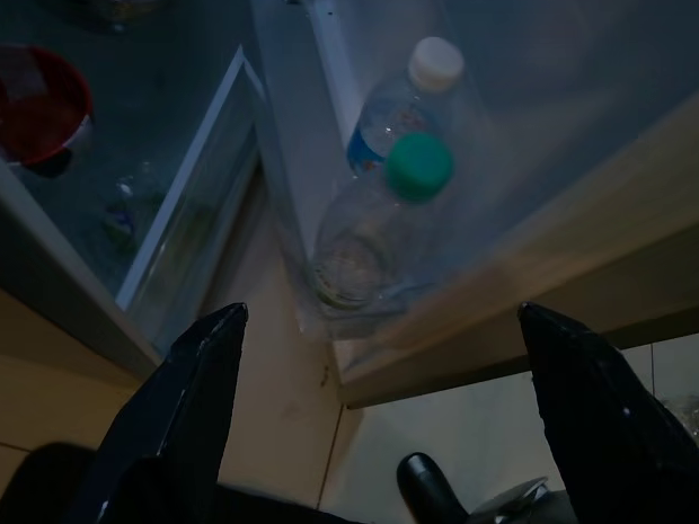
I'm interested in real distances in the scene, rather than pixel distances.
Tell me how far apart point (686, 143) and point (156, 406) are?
120mm

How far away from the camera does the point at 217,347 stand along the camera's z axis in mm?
88

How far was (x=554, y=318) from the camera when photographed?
0.091m

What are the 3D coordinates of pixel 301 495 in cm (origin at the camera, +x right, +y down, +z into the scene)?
(-7.3, 35.5, 68.1)

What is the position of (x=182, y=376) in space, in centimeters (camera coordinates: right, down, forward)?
(-2.8, 1.9, 7.6)

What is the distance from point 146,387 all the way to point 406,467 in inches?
28.29

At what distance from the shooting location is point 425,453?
734 mm

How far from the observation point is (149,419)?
0.067 m

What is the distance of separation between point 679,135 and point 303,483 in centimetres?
71.4

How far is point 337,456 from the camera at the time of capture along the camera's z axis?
27.90 inches

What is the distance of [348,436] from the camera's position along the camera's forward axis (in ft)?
2.365

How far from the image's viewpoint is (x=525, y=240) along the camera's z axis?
0.462 ft

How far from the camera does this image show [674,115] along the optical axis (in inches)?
3.41

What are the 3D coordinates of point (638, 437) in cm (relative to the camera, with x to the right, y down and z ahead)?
(4.4, 2.7, 6.7)

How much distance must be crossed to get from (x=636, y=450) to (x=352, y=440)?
2.304 feet

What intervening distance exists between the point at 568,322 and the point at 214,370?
0.069 meters

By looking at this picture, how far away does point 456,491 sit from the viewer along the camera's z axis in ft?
2.386
